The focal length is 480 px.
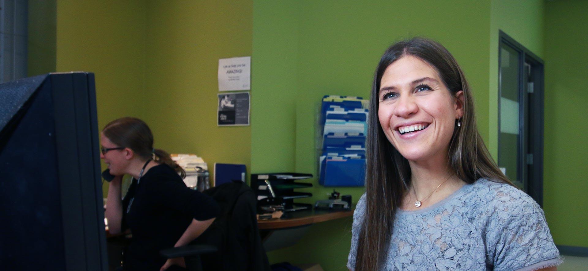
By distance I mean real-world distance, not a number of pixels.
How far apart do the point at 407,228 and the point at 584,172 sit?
17.7 ft

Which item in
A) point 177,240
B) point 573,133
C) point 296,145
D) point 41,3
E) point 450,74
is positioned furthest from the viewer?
point 573,133

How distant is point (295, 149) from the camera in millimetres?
3842

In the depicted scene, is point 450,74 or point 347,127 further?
point 347,127

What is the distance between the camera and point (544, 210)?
577 centimetres

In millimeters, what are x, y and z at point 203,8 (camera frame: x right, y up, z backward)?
(-684, 962, -3666)

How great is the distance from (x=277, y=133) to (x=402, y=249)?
2.49m

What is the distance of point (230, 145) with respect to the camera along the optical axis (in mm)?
3502

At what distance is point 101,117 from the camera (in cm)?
365

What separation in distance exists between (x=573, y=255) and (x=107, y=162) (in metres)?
5.34

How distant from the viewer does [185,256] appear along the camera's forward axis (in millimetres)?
2234

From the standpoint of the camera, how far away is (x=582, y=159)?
5.66m

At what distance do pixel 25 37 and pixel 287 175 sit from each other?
1.98 metres

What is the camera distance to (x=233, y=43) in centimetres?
350

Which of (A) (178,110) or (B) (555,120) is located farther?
(B) (555,120)

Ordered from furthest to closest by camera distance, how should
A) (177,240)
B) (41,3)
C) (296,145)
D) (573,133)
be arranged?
(573,133)
(296,145)
(41,3)
(177,240)

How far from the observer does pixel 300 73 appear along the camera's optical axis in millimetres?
3854

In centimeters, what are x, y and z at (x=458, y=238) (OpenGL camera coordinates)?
(37, -23, -109)

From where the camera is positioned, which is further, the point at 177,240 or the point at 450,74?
the point at 177,240

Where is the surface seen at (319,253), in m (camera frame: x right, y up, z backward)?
(0.21, -0.94, -3.88)

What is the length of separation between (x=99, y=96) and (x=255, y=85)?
1242 millimetres

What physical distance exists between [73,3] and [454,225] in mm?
3216

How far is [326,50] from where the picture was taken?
391 centimetres
